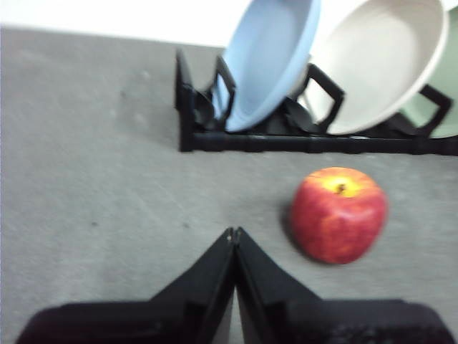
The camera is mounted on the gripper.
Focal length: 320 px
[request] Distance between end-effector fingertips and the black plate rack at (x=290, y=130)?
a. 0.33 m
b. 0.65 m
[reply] a
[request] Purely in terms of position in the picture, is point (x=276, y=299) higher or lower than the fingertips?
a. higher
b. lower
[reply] b
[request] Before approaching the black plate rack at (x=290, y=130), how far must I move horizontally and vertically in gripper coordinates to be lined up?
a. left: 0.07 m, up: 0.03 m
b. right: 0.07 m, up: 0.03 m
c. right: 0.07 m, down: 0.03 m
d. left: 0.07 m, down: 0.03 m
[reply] c
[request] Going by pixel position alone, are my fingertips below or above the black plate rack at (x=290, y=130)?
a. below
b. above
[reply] a
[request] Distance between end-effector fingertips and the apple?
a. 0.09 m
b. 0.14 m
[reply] b
